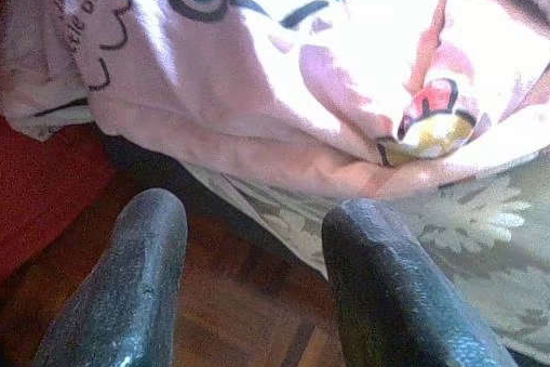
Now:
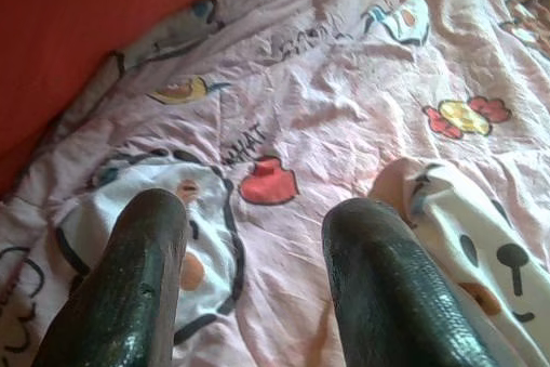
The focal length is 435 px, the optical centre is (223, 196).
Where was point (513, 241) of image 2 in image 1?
out of view
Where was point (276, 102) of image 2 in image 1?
out of view
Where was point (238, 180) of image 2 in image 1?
out of view
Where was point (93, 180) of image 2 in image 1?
out of view
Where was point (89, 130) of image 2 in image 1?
out of view
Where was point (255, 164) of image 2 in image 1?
out of view
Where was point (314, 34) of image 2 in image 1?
out of view
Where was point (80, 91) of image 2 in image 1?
out of view
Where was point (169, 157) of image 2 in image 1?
out of view
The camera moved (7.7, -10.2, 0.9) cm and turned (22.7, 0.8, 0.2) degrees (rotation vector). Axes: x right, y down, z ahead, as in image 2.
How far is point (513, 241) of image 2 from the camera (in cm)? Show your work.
Same point in image 1: out of view, so can't triangulate
Depth by eye ≈ 30.9 cm
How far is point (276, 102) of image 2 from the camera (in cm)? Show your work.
Same point in image 1: out of view, so can't triangulate
Depth by eye ≈ 48.5 cm
